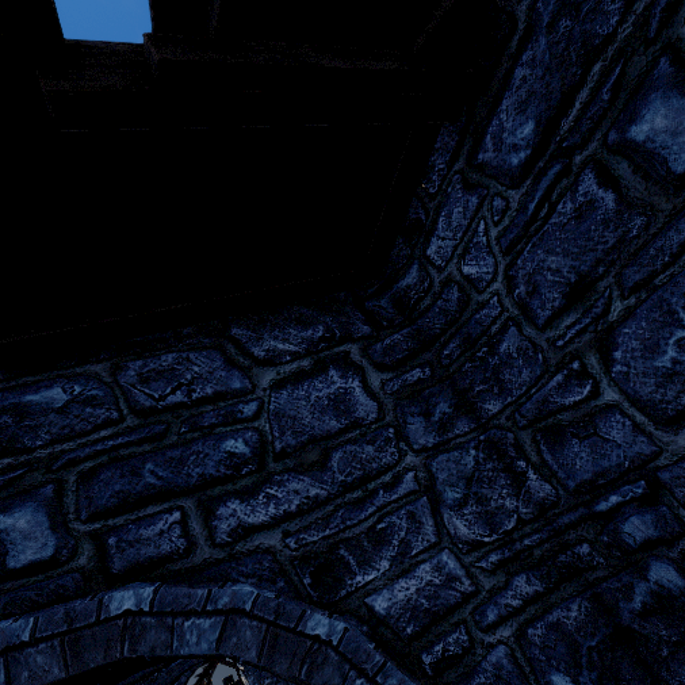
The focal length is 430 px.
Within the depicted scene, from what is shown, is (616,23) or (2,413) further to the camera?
(2,413)

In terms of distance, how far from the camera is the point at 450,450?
9.78 feet

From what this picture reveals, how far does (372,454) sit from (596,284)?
5.44ft

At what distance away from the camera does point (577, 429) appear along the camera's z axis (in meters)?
2.46

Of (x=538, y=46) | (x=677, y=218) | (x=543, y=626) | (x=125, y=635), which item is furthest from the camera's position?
(x=543, y=626)

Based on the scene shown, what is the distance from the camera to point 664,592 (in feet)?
7.17

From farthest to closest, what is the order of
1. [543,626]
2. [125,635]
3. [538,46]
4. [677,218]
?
[543,626], [538,46], [125,635], [677,218]

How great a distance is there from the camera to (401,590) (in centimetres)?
237

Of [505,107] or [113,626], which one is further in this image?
[505,107]

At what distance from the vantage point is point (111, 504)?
7.71ft

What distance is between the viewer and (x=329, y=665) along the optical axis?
201cm

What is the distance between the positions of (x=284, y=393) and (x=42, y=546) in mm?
1518

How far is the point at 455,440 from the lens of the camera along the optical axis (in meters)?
3.01

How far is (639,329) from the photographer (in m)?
2.03

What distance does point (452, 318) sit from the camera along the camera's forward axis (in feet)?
10.5

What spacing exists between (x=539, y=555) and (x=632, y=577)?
1.68 ft

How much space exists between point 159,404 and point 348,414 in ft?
3.98

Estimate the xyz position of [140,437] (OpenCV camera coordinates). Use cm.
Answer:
(-119, 57, 260)

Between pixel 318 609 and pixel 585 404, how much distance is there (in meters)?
1.86

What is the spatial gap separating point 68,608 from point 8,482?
2.53 ft

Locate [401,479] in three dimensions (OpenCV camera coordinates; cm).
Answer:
(39, 91, 278)

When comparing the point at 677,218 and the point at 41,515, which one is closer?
the point at 677,218

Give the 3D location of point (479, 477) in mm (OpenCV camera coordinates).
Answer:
(954, 936, 2870)
